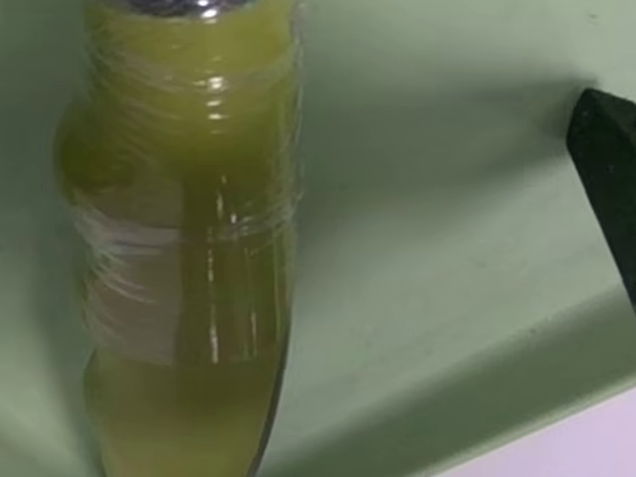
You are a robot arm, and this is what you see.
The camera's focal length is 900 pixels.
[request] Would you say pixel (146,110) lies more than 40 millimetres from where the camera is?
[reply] Yep.
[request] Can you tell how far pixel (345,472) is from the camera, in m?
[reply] Looks like 0.166 metres.
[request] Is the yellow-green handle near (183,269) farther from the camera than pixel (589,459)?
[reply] Nope.
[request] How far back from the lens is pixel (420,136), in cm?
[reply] Around 13.2 centimetres.
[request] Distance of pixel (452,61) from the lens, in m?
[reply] 0.125 metres, roughly.
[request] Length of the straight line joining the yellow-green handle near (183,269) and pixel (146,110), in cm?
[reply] About 2.2 centimetres, straight-line.
